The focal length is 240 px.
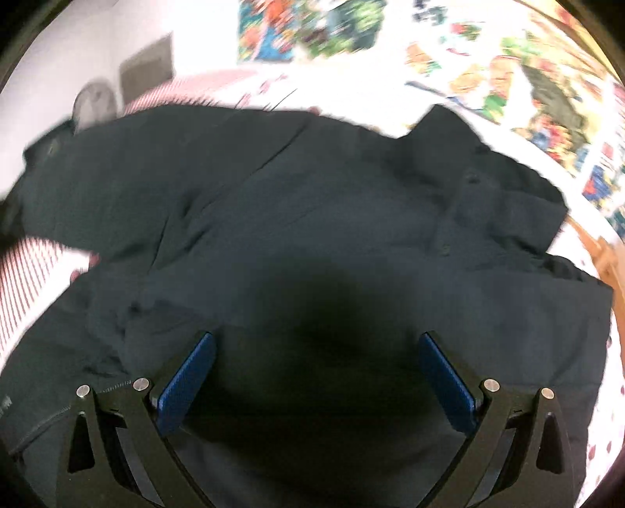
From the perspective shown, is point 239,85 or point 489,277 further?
point 239,85

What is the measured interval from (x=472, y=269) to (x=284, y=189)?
19.5cm

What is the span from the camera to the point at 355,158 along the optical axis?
24.5cm

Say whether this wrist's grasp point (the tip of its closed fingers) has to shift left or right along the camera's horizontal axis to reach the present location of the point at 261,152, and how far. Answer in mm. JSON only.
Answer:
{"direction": "left", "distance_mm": 54}

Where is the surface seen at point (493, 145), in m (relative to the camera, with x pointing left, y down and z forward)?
(-0.421, -0.278, 0.396)

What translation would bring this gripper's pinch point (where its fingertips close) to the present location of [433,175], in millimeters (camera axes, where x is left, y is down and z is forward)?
(-131, -135, 103)

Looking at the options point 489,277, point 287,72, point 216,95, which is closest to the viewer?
point 489,277

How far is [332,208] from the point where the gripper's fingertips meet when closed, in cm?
11.6

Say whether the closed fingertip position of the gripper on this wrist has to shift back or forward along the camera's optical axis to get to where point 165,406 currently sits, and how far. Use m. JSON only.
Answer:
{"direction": "back", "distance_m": 0.070}

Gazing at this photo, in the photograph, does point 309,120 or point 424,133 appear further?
point 309,120

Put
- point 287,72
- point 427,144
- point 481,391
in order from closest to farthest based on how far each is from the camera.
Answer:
1. point 481,391
2. point 427,144
3. point 287,72

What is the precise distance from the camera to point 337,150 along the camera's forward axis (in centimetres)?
24.2

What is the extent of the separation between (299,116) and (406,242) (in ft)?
0.650

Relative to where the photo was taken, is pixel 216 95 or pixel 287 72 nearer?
pixel 216 95

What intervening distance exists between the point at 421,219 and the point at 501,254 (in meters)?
0.109

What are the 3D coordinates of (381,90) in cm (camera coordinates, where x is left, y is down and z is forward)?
(-16.6, -42.6, 46.1)

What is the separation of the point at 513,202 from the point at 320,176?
0.756ft

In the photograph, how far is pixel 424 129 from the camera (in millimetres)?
216

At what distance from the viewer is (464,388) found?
0.064m

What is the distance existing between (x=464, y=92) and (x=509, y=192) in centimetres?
34.5

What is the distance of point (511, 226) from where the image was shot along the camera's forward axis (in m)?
0.207

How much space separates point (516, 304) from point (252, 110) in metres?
0.363

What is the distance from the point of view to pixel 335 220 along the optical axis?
201mm

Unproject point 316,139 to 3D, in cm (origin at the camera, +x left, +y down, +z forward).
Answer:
(-0.3, -13.8, 24.3)

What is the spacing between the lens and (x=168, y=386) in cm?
6.7

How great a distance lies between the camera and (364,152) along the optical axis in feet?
0.823

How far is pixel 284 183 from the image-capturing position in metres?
0.206
